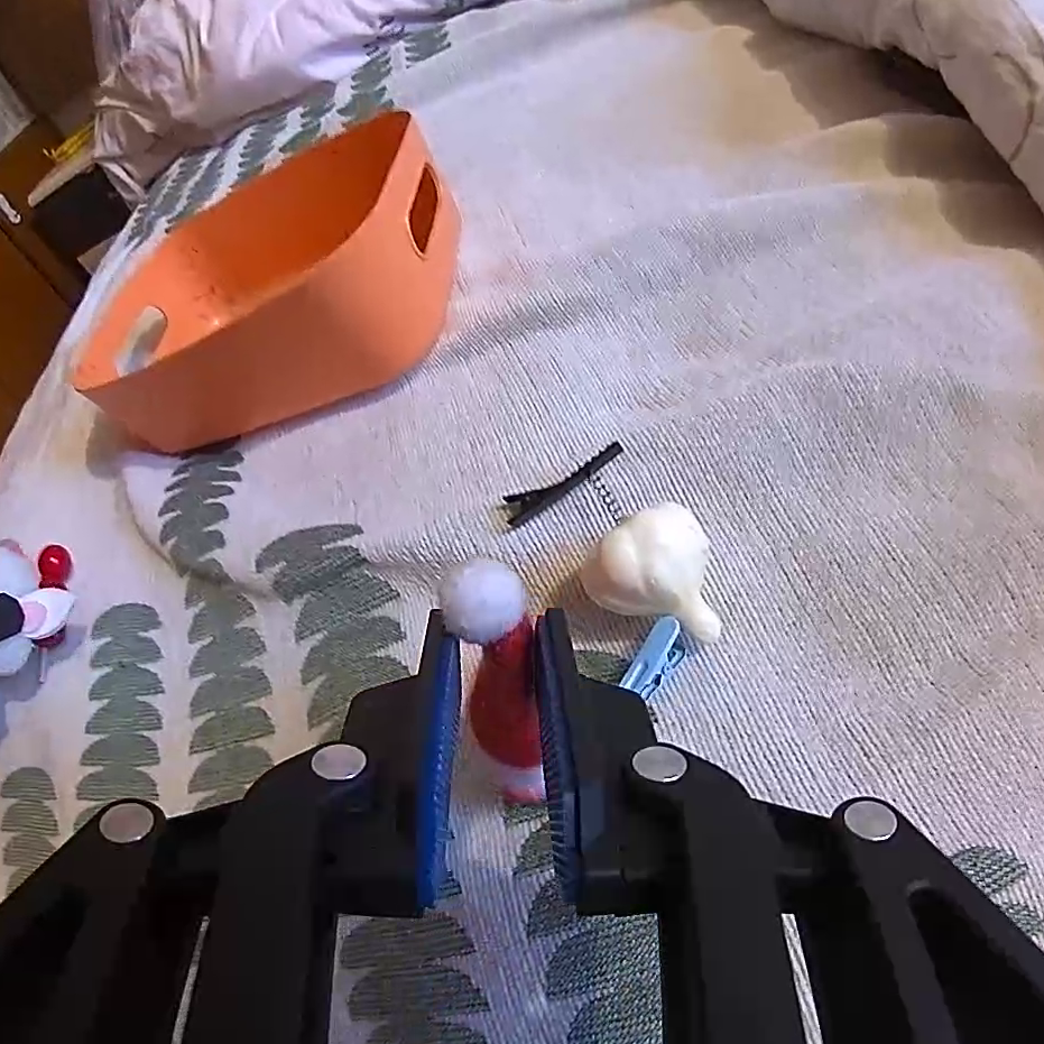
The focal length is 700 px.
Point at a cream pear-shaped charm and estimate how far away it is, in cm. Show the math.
Position in the image: (650, 560)
Endpoints: (645, 615), (686, 507)
Size in the image = √((686 - 645)² + (615 - 507)²) = 116 px
Real size ≈ 2.9 cm
Distance from the camera = focal length × real size / size in the image = 700 × 2.9 / 116 = 17.5 cm
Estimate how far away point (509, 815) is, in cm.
16.0
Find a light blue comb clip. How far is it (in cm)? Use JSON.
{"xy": [663, 650], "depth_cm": 16.8}
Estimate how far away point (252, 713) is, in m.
0.225
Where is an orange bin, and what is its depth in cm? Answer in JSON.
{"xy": [302, 292], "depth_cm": 23.6}
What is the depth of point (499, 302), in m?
0.284
